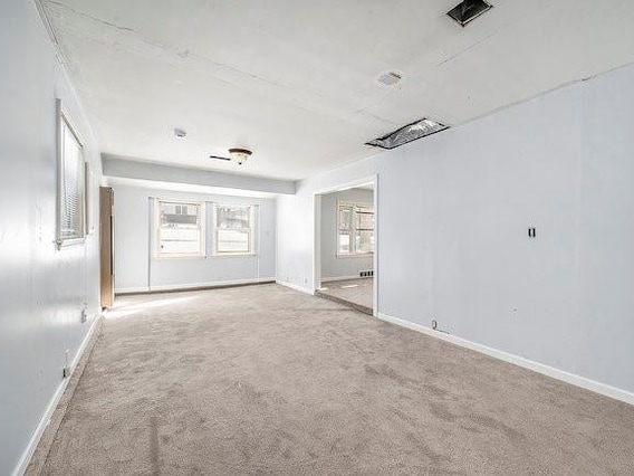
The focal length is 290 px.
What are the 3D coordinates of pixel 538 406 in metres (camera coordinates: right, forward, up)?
(1.65, 2.04, -1.24)

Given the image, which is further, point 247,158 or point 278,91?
point 247,158

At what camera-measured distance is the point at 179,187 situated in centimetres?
613

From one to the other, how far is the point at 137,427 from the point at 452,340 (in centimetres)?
308

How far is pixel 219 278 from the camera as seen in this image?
23.4 ft

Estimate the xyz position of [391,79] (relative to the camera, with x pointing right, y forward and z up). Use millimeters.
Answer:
(632, 2384, 1332)

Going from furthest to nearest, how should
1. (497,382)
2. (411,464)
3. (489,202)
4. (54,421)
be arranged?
(489,202) > (497,382) > (54,421) > (411,464)

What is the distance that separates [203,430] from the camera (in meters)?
1.84

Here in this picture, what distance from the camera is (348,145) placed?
4126 mm

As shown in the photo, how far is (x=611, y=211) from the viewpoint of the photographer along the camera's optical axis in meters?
2.16

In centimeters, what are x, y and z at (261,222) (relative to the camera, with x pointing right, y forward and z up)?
(-143, 763, 40)

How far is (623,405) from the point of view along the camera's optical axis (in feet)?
6.64

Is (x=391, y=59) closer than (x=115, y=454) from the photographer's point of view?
No

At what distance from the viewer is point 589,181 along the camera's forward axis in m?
2.26

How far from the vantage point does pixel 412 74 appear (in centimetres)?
228

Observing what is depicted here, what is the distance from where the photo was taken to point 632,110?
2059mm

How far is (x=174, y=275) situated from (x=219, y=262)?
1000mm

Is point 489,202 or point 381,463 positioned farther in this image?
point 489,202

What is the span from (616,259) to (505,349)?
4.11 feet

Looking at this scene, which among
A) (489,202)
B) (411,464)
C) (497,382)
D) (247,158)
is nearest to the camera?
(411,464)

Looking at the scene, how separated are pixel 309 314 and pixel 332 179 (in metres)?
2.59

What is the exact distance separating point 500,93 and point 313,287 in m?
4.69

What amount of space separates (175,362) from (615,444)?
3.40m
